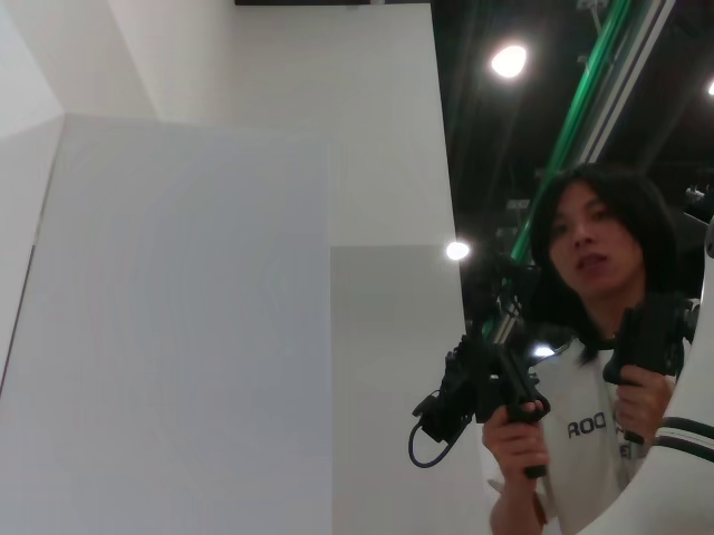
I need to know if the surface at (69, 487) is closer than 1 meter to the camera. yep
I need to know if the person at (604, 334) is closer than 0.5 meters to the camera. nope
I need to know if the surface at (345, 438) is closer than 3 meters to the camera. yep
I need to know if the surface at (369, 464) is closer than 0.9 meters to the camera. nope
